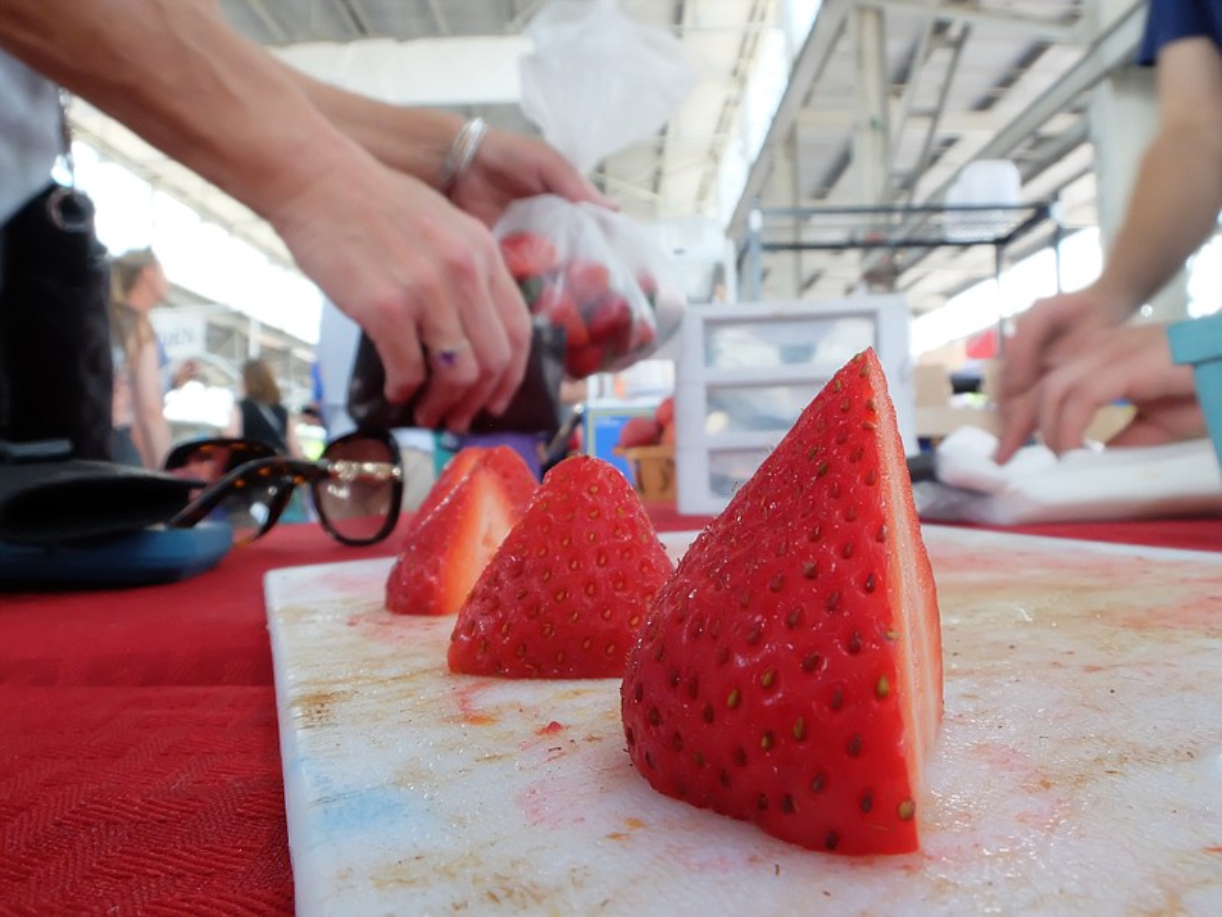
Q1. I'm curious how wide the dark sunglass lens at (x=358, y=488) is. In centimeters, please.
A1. 5.6 cm

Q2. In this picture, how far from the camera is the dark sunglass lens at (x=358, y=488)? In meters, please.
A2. 0.727 m

